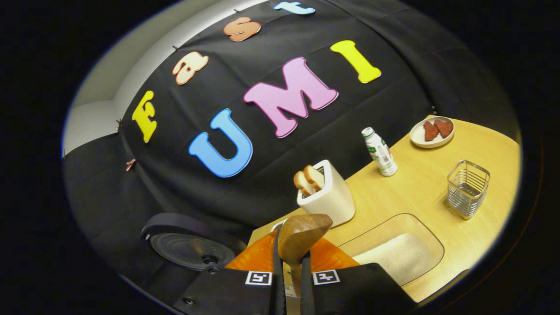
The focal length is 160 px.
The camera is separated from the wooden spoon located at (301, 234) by 7.6 cm.
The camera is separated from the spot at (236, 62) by 62.8 cm.
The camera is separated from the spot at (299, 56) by 60.6 cm.
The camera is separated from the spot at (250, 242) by 73.9 cm.
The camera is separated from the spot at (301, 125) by 68.8 cm.
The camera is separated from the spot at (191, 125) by 70.7 cm.
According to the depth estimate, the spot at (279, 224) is 67.6 cm from the camera.
